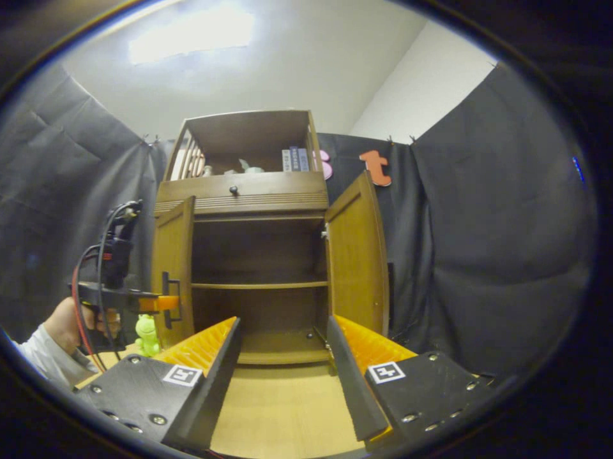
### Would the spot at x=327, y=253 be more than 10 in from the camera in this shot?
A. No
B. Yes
B.

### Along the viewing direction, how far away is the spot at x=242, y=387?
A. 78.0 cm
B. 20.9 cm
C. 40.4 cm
C.

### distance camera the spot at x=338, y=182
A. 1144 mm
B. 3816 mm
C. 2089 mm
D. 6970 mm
A.

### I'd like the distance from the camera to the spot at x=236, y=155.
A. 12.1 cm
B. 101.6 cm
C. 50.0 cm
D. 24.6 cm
B.

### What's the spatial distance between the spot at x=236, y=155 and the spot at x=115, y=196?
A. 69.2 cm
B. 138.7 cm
A.

